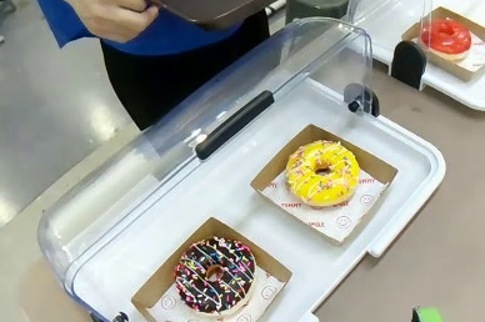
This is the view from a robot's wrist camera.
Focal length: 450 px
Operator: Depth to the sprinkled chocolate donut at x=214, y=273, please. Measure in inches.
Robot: 19.6 inches
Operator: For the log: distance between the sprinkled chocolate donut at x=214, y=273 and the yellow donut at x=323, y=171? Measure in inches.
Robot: 7.6 inches
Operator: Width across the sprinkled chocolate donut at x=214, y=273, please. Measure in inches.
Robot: 3.6 inches
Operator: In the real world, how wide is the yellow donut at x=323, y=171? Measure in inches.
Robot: 3.6 inches
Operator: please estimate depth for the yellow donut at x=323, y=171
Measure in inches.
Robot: 22.8 inches
